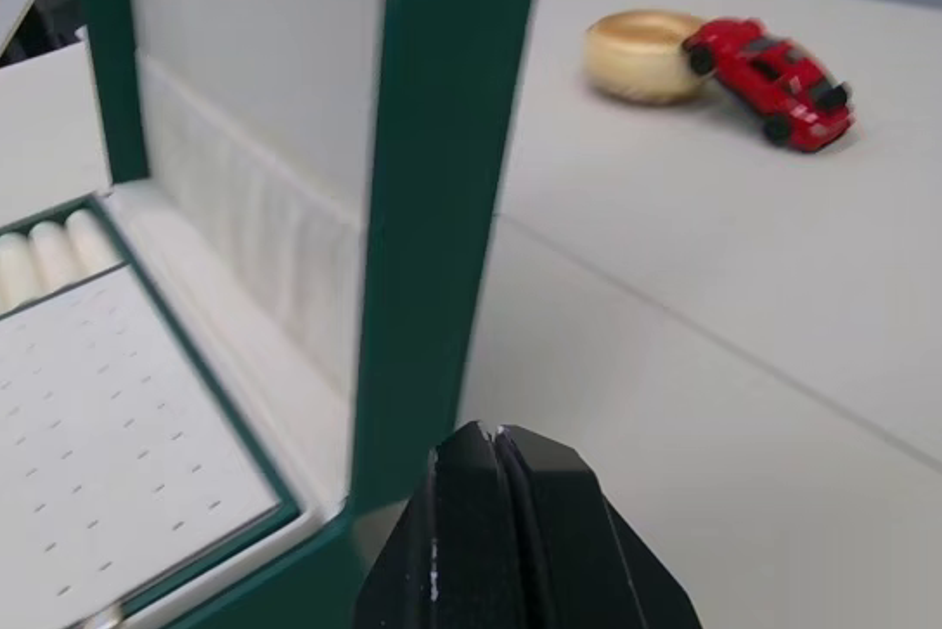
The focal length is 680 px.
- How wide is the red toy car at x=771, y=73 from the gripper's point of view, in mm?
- Best guess: 40 mm.
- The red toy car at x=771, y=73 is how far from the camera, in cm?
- Depth: 36.2 cm.
